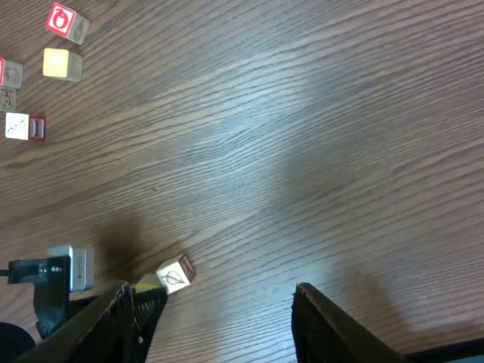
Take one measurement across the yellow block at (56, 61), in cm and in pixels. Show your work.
Real span ~ 3.0 cm
Edges: (56, 49), (56, 77)
Span in pixels = 77 - 49 = 28 px
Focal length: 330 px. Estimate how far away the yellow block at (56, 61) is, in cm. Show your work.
Depth = focal length * real span / span in pixels = 330 * 3.0 / 28 = 35.4 cm
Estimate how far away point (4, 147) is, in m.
0.423
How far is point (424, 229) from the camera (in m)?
0.342
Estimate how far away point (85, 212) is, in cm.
41.3
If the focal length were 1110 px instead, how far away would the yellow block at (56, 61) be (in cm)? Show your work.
Depth = focal length * real span / span in pixels = 1110 * 3.0 / 28 = 118.9 cm
